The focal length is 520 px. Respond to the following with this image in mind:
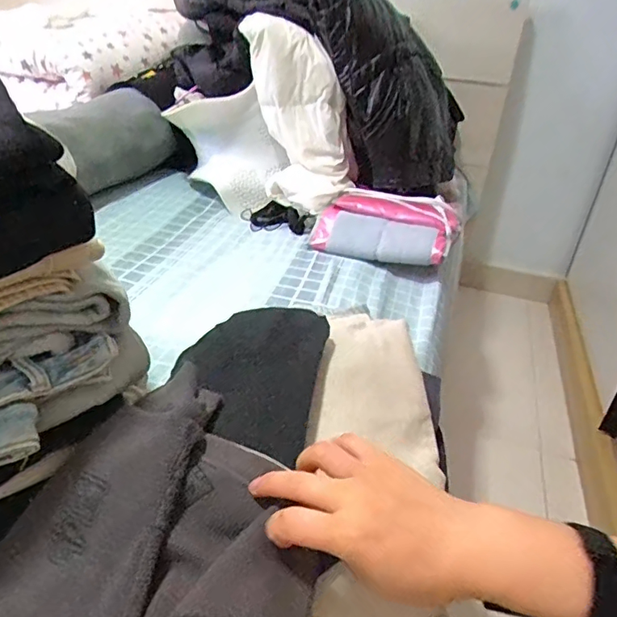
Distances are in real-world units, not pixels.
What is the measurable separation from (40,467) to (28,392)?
75mm

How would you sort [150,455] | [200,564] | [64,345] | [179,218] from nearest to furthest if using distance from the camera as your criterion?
[200,564], [150,455], [64,345], [179,218]

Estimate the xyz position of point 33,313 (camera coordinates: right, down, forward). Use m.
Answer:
(-0.221, 0.004, 0.418)

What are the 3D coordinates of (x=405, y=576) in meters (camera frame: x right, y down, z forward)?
(0.059, 0.163, 0.317)

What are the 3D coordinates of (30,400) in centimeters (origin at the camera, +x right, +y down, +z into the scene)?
(-21.2, 7.0, 39.7)

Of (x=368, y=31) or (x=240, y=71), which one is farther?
(x=240, y=71)

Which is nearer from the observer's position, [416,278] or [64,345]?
[64,345]

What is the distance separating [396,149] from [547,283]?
0.897 m

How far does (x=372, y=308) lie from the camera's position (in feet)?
2.779

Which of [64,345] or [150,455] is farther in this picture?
[64,345]

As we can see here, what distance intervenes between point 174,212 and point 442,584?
0.950 m

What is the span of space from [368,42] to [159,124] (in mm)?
503

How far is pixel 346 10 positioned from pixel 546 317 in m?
1.172

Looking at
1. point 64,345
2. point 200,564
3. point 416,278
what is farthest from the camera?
point 416,278

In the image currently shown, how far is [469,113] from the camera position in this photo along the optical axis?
1.786 meters

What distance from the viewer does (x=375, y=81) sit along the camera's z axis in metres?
1.022

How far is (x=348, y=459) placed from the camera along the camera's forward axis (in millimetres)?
356

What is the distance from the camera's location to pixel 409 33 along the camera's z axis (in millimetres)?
1111

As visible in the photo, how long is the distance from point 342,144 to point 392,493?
2.887 ft

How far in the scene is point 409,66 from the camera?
1.061 meters

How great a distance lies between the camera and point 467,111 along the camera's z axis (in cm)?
182.4

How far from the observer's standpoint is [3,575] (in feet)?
1.228

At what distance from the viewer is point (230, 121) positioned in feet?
3.758
